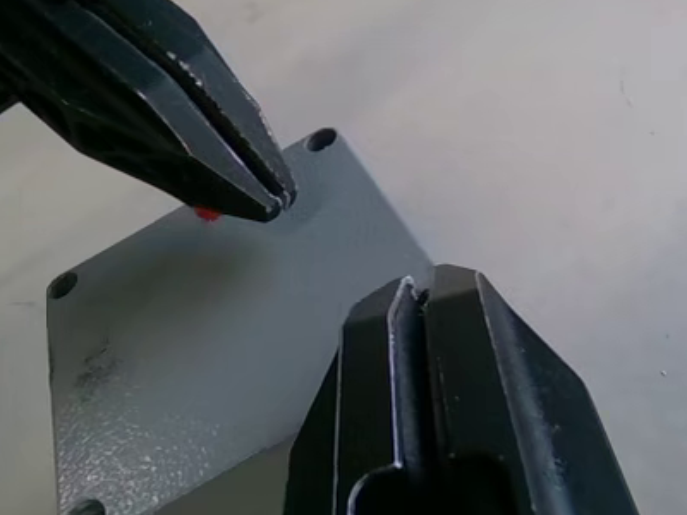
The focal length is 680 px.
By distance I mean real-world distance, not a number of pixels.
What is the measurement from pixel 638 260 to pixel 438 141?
75mm

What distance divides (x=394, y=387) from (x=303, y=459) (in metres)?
0.012

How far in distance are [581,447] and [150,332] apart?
8.5 cm

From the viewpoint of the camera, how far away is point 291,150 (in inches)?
5.78

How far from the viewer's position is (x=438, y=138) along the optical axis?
217mm

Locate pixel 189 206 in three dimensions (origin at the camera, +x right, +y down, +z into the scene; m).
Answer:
(-0.031, -0.010, 0.137)

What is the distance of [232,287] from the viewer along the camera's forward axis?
12.3cm

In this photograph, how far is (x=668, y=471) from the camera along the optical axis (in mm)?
132

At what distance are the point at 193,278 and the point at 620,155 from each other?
135 millimetres

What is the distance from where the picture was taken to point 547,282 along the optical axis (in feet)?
0.554

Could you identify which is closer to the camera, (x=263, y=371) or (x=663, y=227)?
(x=263, y=371)

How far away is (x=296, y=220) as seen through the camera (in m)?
0.130

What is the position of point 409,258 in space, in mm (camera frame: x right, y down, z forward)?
(11, 0, 113)

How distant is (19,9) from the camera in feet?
0.406

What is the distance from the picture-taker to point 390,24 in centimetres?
27.2

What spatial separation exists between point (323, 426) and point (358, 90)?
189mm

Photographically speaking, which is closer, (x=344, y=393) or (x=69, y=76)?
(x=344, y=393)

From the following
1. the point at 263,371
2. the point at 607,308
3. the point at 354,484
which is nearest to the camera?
the point at 354,484

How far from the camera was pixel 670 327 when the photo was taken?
15.4cm

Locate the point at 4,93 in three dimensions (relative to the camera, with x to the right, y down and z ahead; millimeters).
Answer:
(-71, -34, 143)

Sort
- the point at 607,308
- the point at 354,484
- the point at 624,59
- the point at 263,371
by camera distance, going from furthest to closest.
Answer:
the point at 624,59 > the point at 607,308 > the point at 263,371 > the point at 354,484

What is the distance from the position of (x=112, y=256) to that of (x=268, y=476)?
6.3 cm

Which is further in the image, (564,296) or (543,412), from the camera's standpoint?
(564,296)
